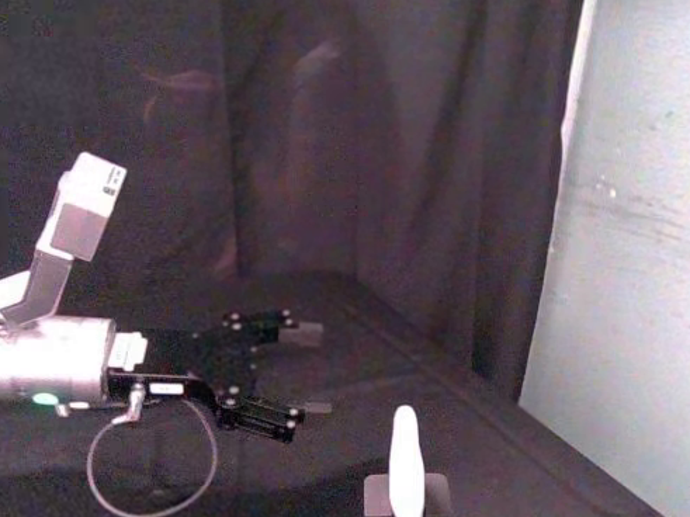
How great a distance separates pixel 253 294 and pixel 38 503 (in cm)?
44.3

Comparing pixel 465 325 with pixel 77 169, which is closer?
pixel 77 169

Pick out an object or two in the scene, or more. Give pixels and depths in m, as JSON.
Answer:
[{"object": "spoon handle", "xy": [404, 474], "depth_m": 0.140}]

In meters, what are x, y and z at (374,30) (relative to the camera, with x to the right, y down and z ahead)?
(0.042, -0.322, 0.793)

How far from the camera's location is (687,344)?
2.304ft

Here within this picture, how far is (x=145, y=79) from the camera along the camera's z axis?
739 mm

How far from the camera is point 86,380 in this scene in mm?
363

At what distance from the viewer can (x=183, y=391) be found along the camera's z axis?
1.255ft

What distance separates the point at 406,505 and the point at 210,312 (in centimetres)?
66.1

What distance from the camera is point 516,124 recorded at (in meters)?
0.83

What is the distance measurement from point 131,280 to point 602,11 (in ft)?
2.56

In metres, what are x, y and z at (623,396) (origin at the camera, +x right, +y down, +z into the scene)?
(0.415, 0.206, 0.797)

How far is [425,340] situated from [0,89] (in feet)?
2.00

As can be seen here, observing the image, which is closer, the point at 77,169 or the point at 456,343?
the point at 77,169

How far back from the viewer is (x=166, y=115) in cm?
76.4

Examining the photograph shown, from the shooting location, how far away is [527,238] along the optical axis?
86.8 cm

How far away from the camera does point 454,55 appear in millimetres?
812
